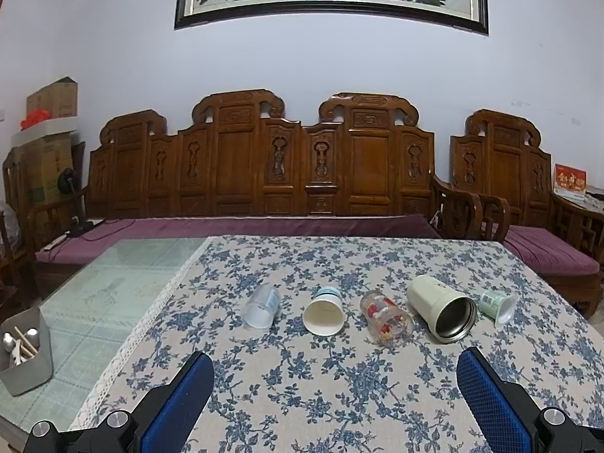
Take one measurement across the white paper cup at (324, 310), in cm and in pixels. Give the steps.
Real span ~ 6.9 cm
Edges: (302, 315), (342, 308)
Span in pixels = sqrt((342 - 302)**2 + (315 - 308)**2) = 41 px
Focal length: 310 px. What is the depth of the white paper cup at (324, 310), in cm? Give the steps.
Distance = focal length * real span / span in pixels = 310 * 6.9 / 41 = 52.2 cm
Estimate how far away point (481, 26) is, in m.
1.259
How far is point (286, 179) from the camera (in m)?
1.558
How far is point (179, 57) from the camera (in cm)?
133.6
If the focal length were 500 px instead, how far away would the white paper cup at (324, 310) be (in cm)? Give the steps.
Distance = focal length * real span / span in pixels = 500 * 6.9 / 41 = 84.1 cm
